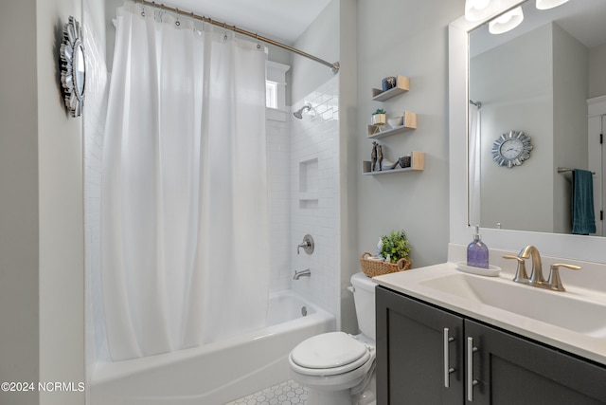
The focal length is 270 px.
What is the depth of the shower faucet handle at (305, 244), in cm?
243.4
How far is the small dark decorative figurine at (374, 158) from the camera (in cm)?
180.2
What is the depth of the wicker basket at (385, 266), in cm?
160.4
